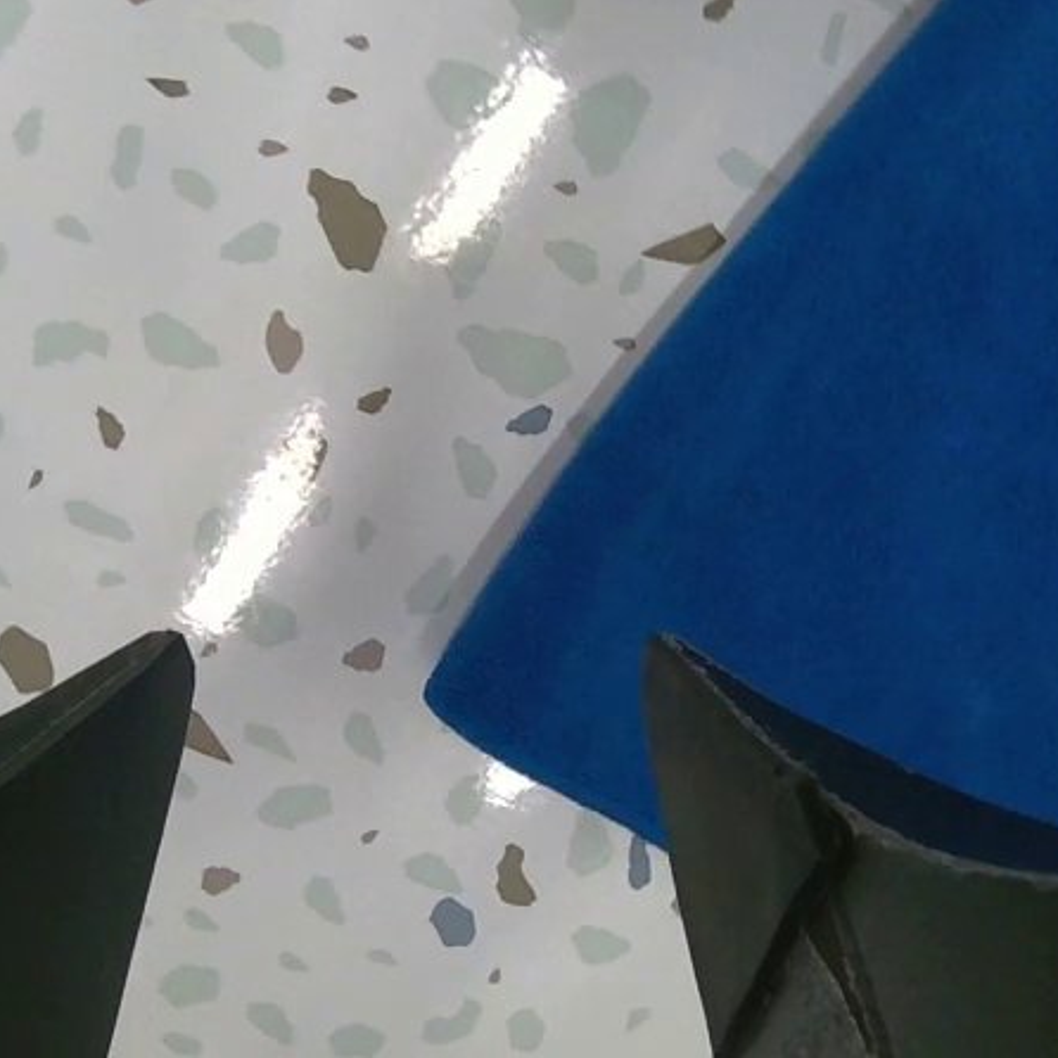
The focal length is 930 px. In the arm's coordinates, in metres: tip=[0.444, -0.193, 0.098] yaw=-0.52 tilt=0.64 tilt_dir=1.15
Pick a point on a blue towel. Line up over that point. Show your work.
Blue towel: pixel (900, 475)
Spot straight below the gripper: (449, 526)
Offset right in the picture ≈ 0.108 m
Offset up in the picture ≈ 0.015 m
Picture right, in the arm's axes = (cos(yaw), sin(yaw)) = (cos(-0.52), sin(-0.52)) = (0.868, -0.497)
Picture up, in the arm's axes = (-sin(yaw), cos(yaw)) = (0.497, 0.868)
Move = offset right × picture right + offset up × picture up = 0.108 × (0.868, -0.497) + 0.015 × (0.497, 0.868) = (0.101, -0.041) m
New position = tip + move = (0.444, -0.193) + (0.101, -0.041) = (0.545, -0.234) m
Length of the move = √(0.101² + (-0.041)²) = 0.109 m
Lined up before the move (within 0.02 m)? 0.109 ≥ 0.02, so no
